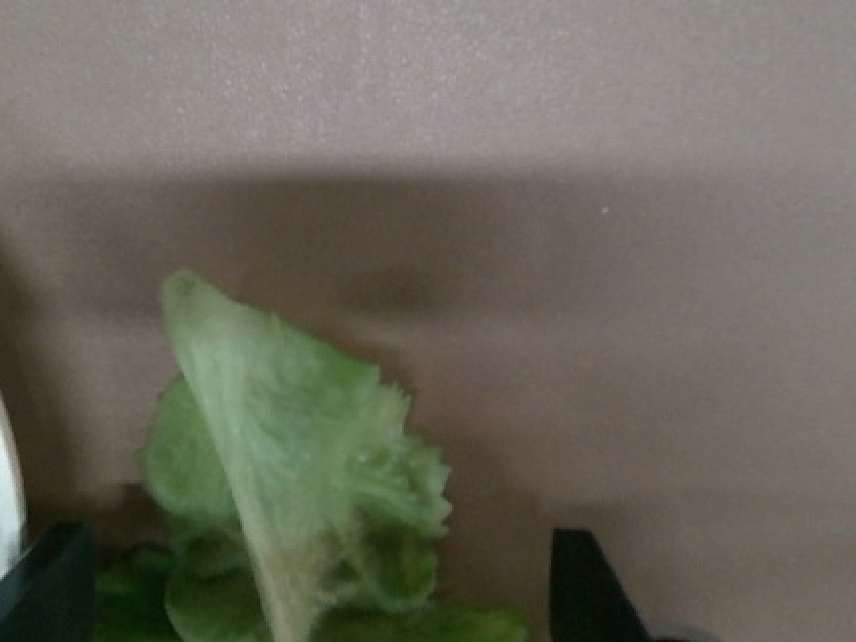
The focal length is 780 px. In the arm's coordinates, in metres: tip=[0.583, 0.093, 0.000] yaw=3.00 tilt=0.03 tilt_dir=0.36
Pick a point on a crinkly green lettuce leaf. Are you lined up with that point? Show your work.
Crinkly green lettuce leaf: pixel (295, 461)
Where the gripper would land: (328, 548)
Offset right in the picture ≈ -0.005 m
Offset up in the picture ≈ 0.025 m
Picture right, in the arm's axes = (cos(yaw), sin(yaw)) = (cos(3.00), sin(3.00)) = (-0.990, 0.141)
Picture up, in the arm's axes = (-sin(yaw), cos(yaw)) = (-0.141, -0.990)
Move = offset right * picture right + offset up * picture up = -0.005 * (-0.990, 0.141) + 0.025 * (-0.141, -0.990) = (0.001, -0.025) m
New position = tip + move = (0.583, 0.093) + (0.001, -0.025) = (0.584, 0.068) m
Distance to move = sqrt(0.001^2 + (-0.025)^2) = 0.025 m
Lined up (within 0.02 m)? 0.025 >= 0.02, so no
